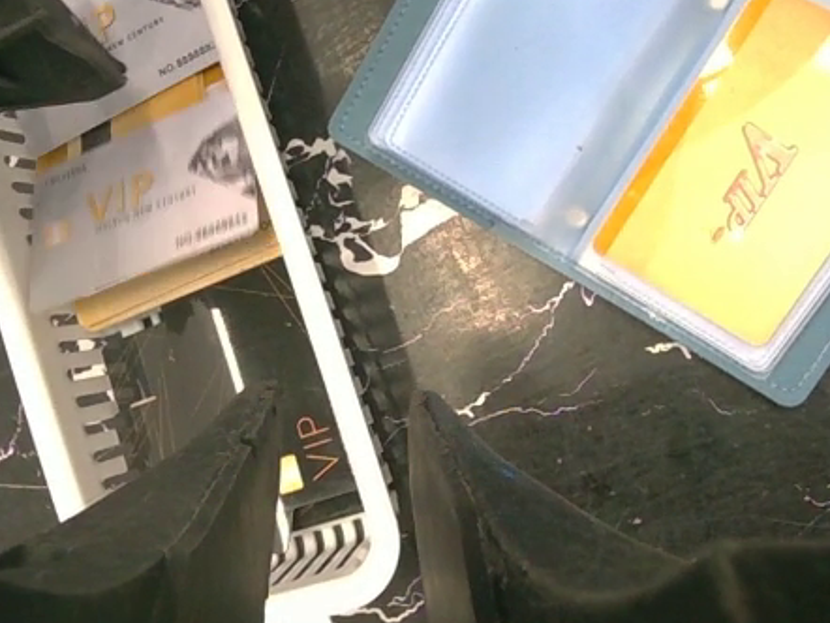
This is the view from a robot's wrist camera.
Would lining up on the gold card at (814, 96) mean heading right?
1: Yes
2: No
1: Yes

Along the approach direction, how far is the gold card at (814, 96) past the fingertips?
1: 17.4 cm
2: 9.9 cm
2: 9.9 cm

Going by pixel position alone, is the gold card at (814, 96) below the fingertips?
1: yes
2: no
2: no

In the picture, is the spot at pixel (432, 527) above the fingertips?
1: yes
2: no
2: no

